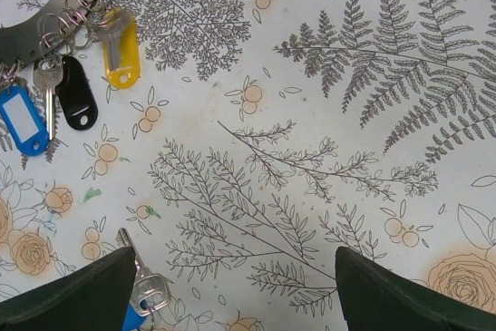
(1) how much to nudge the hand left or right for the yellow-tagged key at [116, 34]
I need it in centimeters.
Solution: left by 7.3
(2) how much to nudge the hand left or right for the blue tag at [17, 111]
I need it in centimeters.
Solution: left by 13.9
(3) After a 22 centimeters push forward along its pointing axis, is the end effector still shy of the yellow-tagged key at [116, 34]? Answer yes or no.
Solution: No.
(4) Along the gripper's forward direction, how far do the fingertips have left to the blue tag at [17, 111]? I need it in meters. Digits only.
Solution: 0.112
